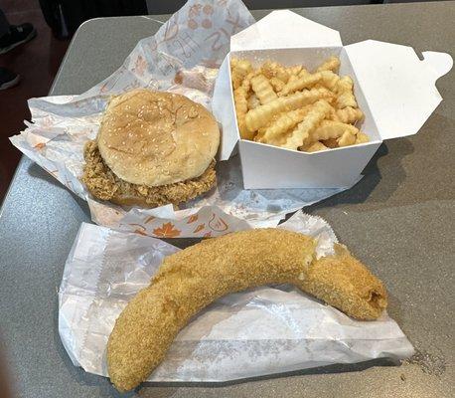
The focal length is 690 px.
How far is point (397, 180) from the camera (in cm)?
61.0
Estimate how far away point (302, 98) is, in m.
0.579
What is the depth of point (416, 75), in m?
0.597
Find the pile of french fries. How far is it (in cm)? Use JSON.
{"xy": [296, 105], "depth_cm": 58.3}
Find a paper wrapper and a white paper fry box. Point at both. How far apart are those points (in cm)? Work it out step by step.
Paper wrapper: pixel (217, 327), depth ≈ 52.1 cm
White paper fry box: pixel (375, 94), depth ≈ 59.5 cm
Offset across the image ≈ 23.1 cm
Depth offset = 59.5 - 52.1 = 7.4 cm
Distance = √(offset across the image² + depth offset²) = √(23.1² + 7.4²) = 24.3 cm
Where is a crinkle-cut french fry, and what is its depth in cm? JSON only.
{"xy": [283, 105], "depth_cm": 57.6}
